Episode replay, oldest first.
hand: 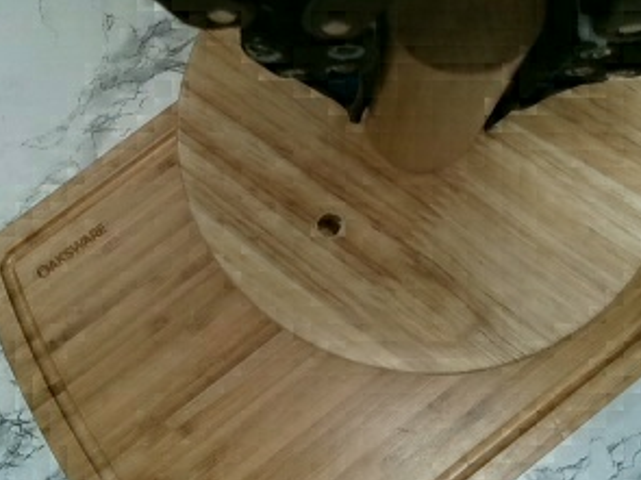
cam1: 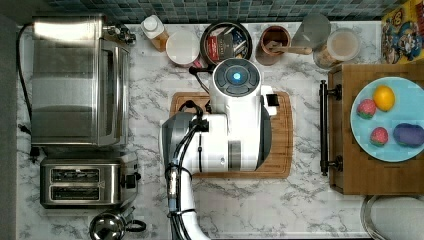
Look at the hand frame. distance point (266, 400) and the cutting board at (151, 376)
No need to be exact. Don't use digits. seven centimetres
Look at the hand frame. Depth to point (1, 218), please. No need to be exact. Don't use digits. forty-three centimetres
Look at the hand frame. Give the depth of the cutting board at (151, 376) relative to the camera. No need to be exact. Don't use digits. thirty-eight centimetres
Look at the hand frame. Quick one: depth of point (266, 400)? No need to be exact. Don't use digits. thirty-seven centimetres
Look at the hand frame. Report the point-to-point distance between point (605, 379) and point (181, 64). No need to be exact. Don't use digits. thirty-two centimetres
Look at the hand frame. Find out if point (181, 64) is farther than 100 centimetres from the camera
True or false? false
